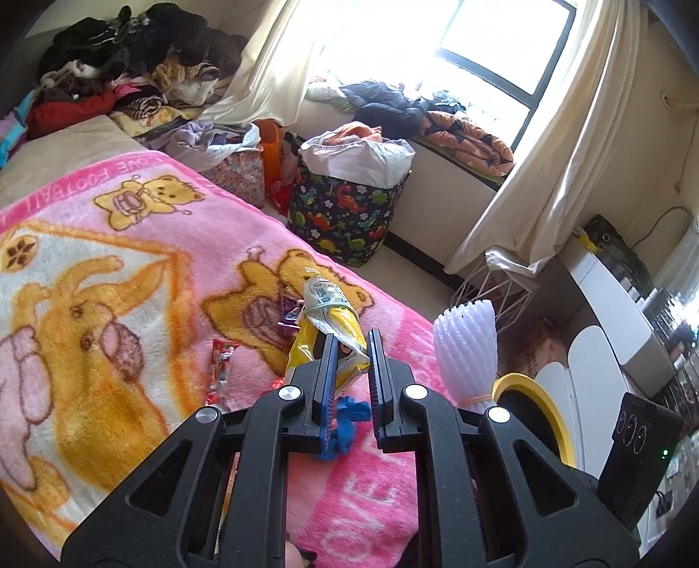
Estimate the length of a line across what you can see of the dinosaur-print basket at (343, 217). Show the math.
Actual size: about 50.3 cm
Edge pixels: (289, 204), (390, 220)
Size in the image = sqrt((390 - 289)^2 + (220 - 204)^2) = 102 px
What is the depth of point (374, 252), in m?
1.389
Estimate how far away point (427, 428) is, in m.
0.062
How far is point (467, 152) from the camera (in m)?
1.206
